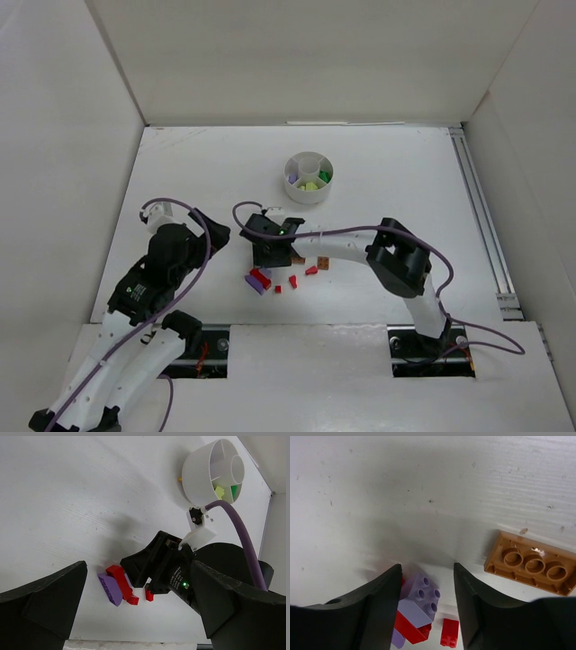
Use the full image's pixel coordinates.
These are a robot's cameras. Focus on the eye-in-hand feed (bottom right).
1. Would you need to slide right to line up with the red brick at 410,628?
No.
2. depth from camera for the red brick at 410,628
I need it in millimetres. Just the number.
154
